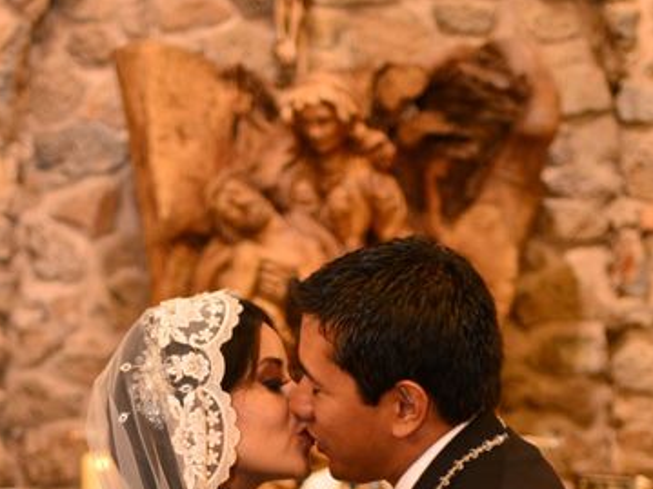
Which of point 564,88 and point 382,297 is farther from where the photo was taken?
point 564,88

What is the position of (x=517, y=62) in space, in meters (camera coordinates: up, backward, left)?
(0.54, -4.95, -0.57)

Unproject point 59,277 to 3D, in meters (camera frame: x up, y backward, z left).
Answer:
(-0.11, -5.34, 0.86)

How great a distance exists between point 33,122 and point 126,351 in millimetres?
2978

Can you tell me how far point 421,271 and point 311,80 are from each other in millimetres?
2702

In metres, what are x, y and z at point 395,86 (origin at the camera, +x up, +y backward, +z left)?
(0.47, -4.95, -0.21)

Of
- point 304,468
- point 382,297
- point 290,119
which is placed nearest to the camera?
point 382,297

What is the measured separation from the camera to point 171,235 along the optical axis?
193 inches

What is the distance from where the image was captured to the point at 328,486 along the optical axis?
413 centimetres

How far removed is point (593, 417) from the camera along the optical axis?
17.2ft

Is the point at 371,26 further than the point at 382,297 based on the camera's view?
Yes

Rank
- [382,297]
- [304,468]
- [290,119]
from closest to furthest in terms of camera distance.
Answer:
[382,297] → [304,468] → [290,119]

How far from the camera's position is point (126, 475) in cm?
246

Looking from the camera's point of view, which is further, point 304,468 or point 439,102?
point 439,102

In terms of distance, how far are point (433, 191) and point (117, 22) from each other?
3.89 ft

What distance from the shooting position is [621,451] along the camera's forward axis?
198 inches

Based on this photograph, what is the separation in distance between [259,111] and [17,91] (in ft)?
2.69

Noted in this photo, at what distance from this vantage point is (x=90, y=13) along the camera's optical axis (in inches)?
212

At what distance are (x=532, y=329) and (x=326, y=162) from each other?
37.9 inches

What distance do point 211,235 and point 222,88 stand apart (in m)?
0.47

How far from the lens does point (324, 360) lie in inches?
83.6

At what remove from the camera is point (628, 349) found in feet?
16.5

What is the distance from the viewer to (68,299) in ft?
17.5
